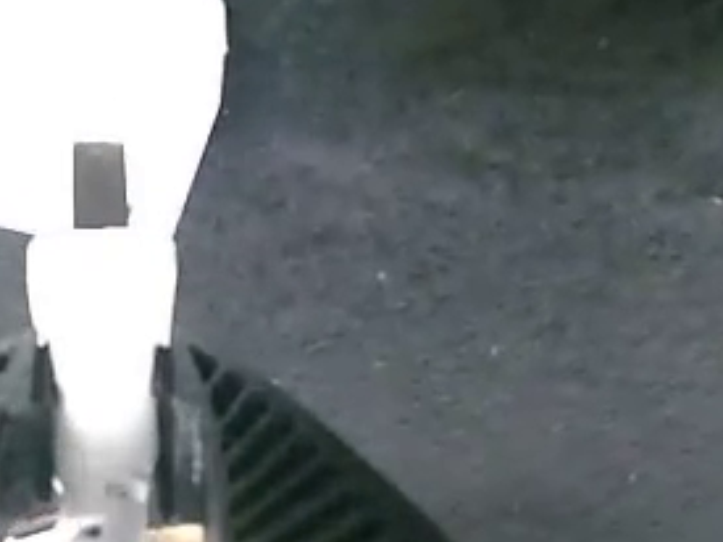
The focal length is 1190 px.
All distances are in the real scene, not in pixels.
- Please determine how far apart pixel x=61, y=143 and pixel x=416, y=156 are.
- 5.0 centimeters.
- What's farther from the viewpoint: pixel x=222, y=445 or pixel x=563, y=1?
- Pixel x=563, y=1.
- Is pixel x=61, y=143 less than 8 centimeters away from where the picture was taken?
- No.
- how about pixel x=416, y=156, is it farther than 30 centimeters from the camera
- No.
